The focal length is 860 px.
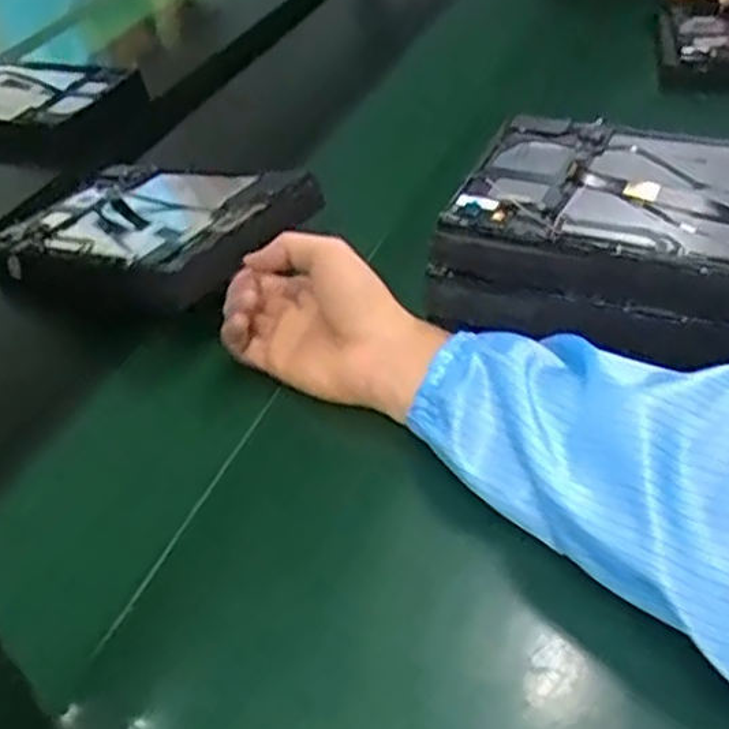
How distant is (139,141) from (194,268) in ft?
1.50

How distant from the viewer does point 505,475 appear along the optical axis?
42.8cm

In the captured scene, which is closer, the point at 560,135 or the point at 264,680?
the point at 264,680

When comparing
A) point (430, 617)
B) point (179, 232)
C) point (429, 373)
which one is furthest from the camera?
point (179, 232)

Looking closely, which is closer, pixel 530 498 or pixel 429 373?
pixel 530 498

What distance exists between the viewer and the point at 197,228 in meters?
0.58

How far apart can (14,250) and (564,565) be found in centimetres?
46.9

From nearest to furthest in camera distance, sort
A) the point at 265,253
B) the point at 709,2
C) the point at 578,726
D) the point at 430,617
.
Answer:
the point at 578,726 < the point at 430,617 < the point at 265,253 < the point at 709,2

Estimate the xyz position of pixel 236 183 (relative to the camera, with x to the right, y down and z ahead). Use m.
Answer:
(-0.100, -0.142, 0.667)

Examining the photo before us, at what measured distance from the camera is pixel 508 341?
0.45m

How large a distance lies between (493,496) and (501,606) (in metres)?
0.05

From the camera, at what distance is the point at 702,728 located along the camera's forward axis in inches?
14.20

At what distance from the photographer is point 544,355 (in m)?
0.46

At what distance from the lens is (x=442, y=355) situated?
0.47 metres

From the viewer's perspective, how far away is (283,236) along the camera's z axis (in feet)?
1.71

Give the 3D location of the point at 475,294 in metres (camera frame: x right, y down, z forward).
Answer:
(0.063, -0.040, 0.490)

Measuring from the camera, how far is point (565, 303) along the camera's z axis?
0.47 metres

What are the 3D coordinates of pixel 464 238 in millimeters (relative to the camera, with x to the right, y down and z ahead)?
(56, -70, 474)

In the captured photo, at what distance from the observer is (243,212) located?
58.6 centimetres

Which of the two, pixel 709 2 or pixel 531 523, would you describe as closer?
pixel 531 523

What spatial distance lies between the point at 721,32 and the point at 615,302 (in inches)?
21.20

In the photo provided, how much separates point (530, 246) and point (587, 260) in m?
0.03

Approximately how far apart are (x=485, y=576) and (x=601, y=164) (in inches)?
9.96
